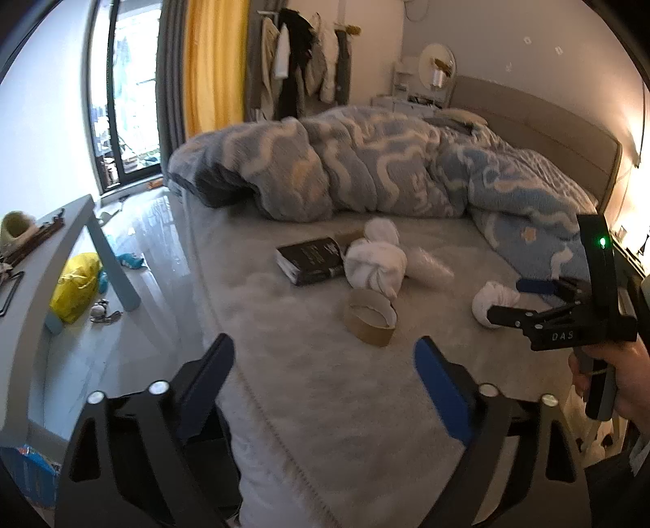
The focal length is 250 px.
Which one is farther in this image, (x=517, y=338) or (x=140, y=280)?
(x=140, y=280)

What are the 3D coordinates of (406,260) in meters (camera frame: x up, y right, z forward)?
(0.009, 0.087, 0.251)

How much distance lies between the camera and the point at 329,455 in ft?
0.457

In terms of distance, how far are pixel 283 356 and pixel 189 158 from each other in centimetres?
54.4

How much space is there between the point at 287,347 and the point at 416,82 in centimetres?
271.4

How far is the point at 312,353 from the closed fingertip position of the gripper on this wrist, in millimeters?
79

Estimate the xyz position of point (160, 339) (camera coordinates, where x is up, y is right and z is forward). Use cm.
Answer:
(-23.0, -53.0, 66.7)

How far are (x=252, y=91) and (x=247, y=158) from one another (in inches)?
60.86

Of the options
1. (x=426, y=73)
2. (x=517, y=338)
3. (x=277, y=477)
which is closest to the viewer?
(x=277, y=477)

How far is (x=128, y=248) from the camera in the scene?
1.023 meters

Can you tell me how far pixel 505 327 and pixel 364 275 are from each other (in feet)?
0.607

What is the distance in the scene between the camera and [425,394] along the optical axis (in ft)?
0.555

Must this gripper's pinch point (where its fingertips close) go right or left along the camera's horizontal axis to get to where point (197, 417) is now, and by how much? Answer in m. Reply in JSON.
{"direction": "left", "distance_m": 0.043}

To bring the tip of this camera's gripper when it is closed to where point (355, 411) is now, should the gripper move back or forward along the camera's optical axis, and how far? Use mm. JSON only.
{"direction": "forward", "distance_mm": 31}

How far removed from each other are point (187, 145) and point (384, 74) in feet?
7.434

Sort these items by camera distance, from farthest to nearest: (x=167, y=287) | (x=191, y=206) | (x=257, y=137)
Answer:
(x=167, y=287) > (x=191, y=206) > (x=257, y=137)

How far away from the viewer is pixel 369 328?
0.654ft

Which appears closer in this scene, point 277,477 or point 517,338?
point 277,477

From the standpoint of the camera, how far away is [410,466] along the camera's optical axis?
0.126 meters

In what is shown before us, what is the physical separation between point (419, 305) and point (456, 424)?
197mm

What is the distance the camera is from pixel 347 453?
0.139 metres

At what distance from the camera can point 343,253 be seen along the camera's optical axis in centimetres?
30.0

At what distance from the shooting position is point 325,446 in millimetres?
144

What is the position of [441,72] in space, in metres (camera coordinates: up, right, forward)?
(1.691, 1.019, 1.453)

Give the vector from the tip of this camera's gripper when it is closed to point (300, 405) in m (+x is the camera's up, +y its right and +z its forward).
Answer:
(-0.068, -0.017, 0.038)

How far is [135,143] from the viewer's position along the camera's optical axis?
1.509 meters

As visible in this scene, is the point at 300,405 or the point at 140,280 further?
the point at 140,280
